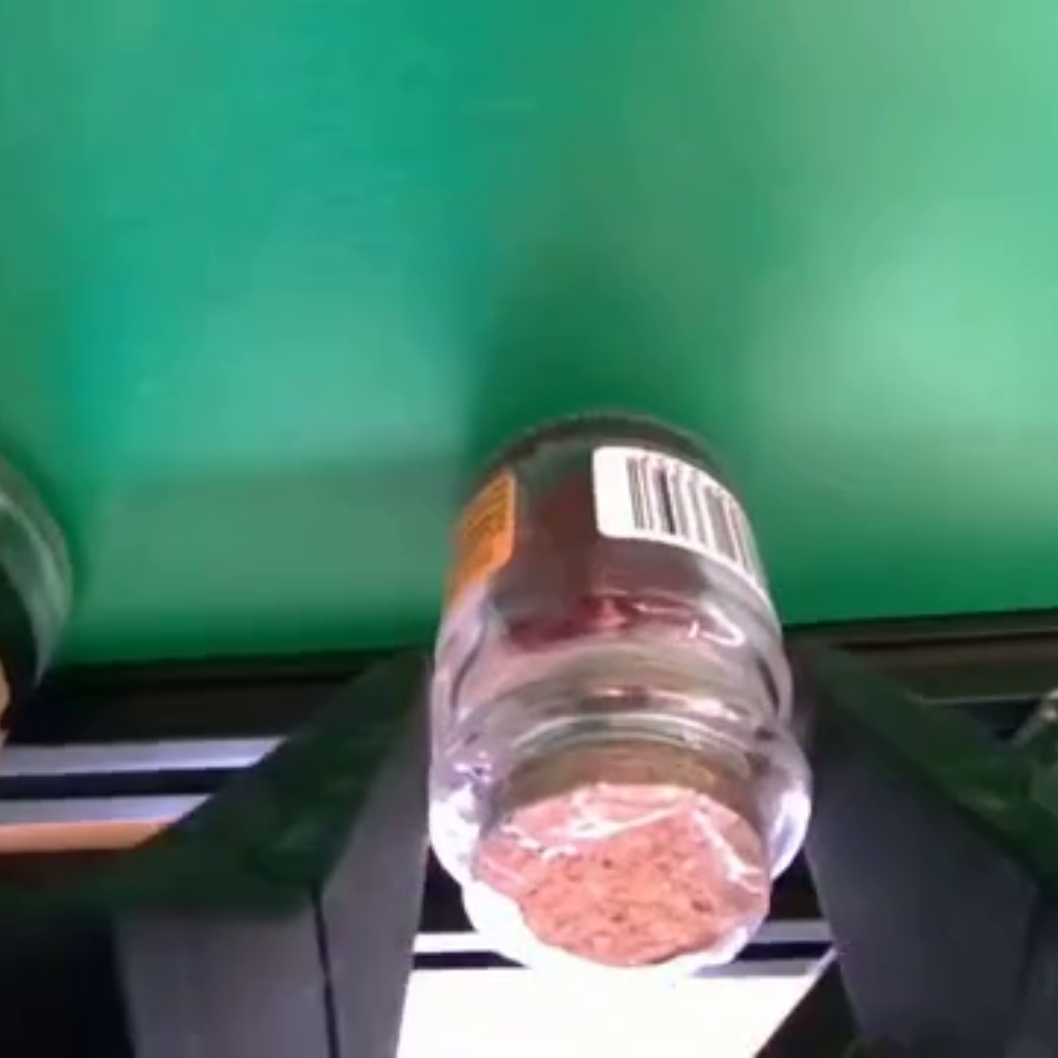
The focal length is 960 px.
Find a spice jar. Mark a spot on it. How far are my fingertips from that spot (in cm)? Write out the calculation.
Where the fingertips would meet: at (626, 698), depth ≈ 10.9 cm
Spice jar: at (615, 759), depth ≈ 8.0 cm
Ahead = object depth - fingertip depth = 8.0 - 10.9 = -2.9 cm
Right of the fingertips ≈ -0.4 cm
Down from the fingertips ≈ 0.0 cm
Straight-line distance = sqrt(ahead^2 + right^2 + down^2) = sqrt((-2.9)^2 + (-0.4)^2 + 0.0^2) = 2.9 cm
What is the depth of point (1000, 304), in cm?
10.8
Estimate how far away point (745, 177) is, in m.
0.101
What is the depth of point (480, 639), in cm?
9.4
